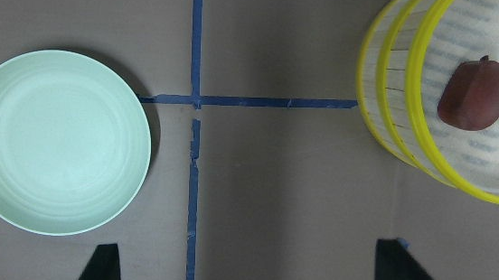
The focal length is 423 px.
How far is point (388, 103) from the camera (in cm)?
40.7
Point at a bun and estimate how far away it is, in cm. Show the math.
Position in the image: (470, 93)
Opposite edges: (468, 61), (468, 130)
Size in the image = 130 - 61 = 69 px
True size ≈ 6.1 cm
Distance from the camera = focal length * true size / size in the image = 423 * 6.1 / 69 = 37.4 cm
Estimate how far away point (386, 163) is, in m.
0.500
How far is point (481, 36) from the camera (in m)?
0.386
